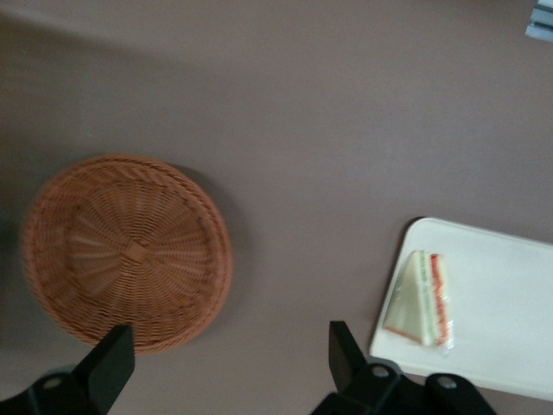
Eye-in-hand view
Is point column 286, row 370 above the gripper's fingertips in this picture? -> No
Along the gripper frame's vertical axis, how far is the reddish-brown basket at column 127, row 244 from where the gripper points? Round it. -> Down: 5 centimeters
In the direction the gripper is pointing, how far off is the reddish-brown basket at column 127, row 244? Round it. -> 34 centimeters
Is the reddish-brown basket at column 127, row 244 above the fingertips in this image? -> Yes
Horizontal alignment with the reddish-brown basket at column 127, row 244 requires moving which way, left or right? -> Left
